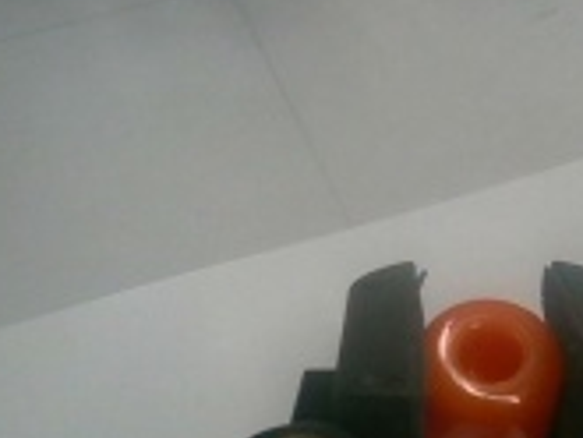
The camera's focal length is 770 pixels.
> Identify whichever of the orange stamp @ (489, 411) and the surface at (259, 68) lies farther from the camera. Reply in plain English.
The surface at (259, 68) is the more distant one.
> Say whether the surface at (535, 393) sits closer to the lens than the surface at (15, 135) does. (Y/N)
Y
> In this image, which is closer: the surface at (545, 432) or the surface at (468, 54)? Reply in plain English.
Going with the surface at (545, 432).
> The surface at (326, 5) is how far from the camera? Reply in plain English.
20.1 cm or so.
